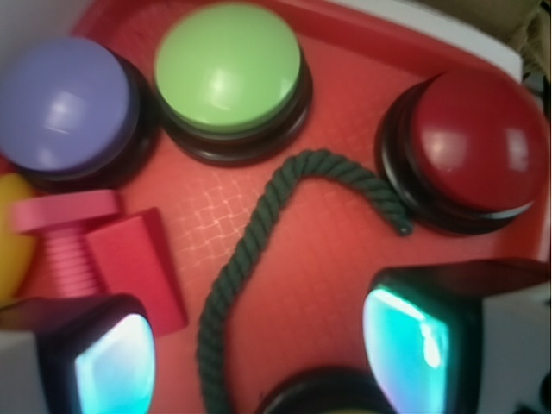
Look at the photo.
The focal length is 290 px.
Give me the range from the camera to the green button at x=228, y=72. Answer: 5.0 inches
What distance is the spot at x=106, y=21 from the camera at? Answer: 7.1 inches
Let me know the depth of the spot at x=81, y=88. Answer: 5.2 inches
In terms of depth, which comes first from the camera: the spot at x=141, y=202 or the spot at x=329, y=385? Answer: the spot at x=329, y=385
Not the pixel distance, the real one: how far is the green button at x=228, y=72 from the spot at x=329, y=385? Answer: 5.8 inches
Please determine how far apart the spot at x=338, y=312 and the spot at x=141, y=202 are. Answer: 4.7 inches
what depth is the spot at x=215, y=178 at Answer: 6.1 inches
